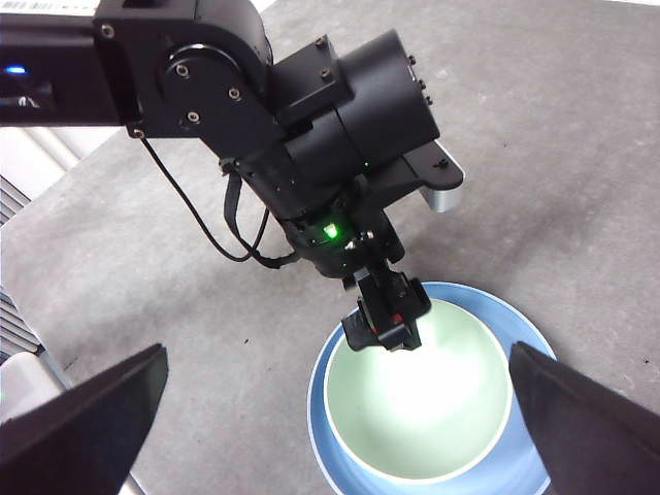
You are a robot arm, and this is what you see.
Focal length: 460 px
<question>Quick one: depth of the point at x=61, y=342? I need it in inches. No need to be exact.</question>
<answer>21 in</answer>
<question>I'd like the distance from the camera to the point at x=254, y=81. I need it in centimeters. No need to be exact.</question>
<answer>21 cm</answer>
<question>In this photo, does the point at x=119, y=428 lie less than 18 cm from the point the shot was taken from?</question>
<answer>yes</answer>
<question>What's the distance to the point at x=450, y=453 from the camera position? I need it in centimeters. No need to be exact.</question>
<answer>34 cm</answer>
